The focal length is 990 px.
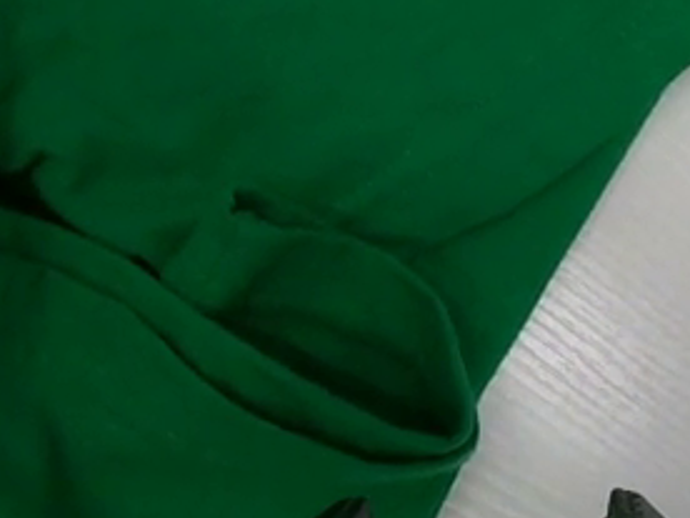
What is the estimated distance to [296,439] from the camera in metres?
0.202

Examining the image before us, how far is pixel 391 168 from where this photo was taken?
20.3 cm

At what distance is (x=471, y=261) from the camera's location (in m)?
0.208

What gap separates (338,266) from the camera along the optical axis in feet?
0.671

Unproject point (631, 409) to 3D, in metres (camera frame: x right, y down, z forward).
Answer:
(0.066, 0.034, 0.220)

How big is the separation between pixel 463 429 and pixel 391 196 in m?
0.049

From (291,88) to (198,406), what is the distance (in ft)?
0.215

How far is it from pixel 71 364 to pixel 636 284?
12.0cm

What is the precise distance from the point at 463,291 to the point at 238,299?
0.046 meters

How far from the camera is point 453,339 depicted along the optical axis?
0.673 feet

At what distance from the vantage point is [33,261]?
0.657 feet

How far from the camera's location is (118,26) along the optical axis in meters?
0.199

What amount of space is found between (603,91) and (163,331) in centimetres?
10.1

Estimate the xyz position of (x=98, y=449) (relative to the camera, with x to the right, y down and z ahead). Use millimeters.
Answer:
(-49, 39, 207)

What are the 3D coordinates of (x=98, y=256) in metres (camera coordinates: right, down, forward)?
(-0.046, 0.000, 0.201)

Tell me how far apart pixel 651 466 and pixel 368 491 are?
68mm

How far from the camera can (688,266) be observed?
217 millimetres

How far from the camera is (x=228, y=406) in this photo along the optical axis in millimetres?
204
